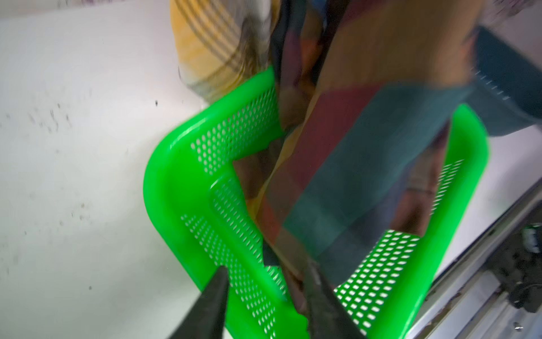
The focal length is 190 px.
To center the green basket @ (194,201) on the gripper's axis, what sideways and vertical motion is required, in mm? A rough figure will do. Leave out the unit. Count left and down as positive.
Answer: [90, 53]
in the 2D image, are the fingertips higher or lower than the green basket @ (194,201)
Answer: lower
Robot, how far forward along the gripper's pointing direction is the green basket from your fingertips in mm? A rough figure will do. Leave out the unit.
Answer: 128
